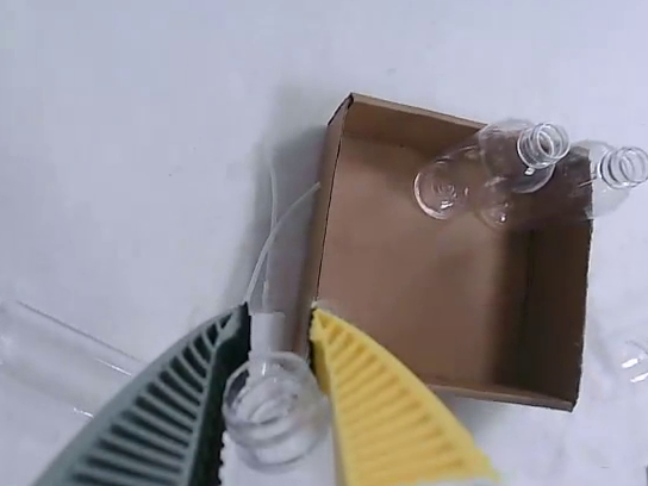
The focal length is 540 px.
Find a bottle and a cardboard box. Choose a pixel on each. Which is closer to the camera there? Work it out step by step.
Bottle: at (521, 150), depth ~ 24.9 cm
Cardboard box: at (478, 307), depth ~ 36.1 cm
Compare the depths: 24.9 < 36.1
Closer to the camera: bottle
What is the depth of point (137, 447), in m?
0.087
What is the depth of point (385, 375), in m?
0.108
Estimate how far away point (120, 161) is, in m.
0.303
